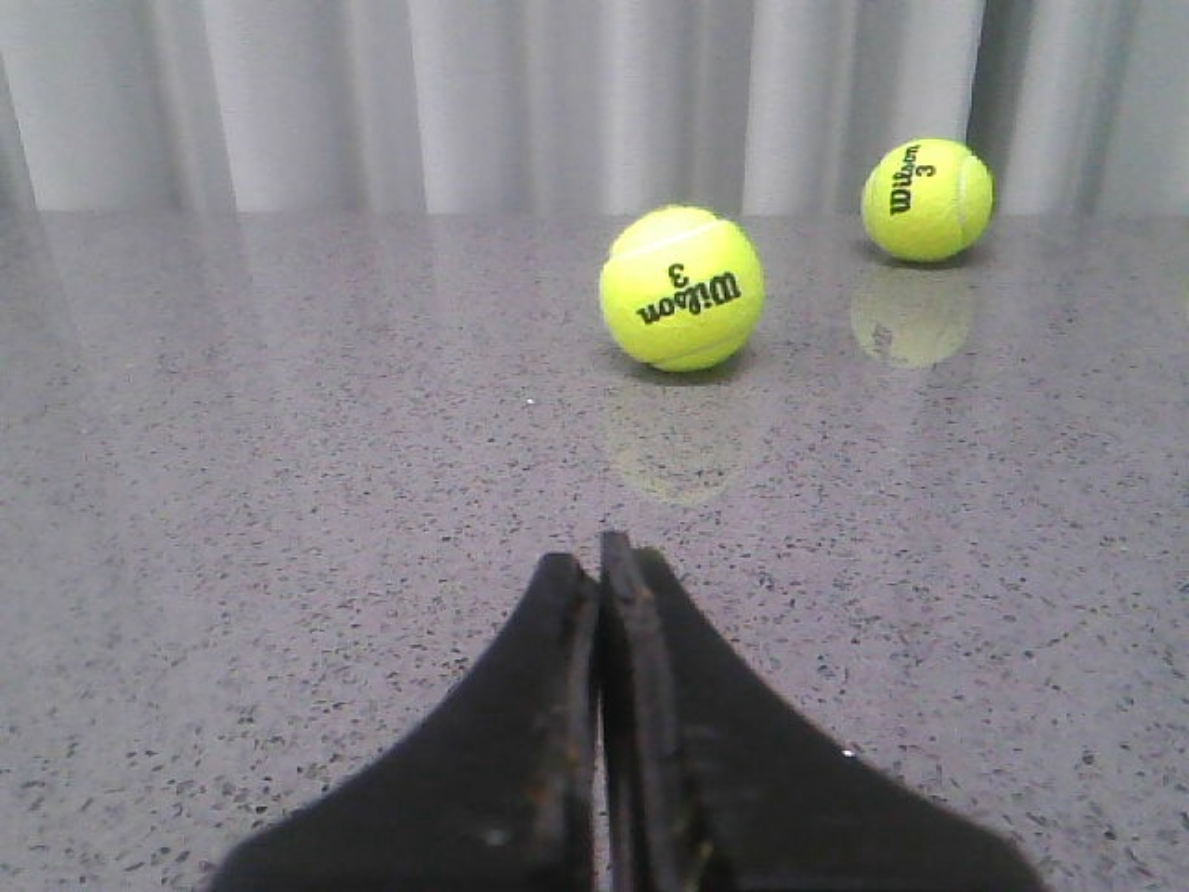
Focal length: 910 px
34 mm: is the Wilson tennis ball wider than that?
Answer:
yes
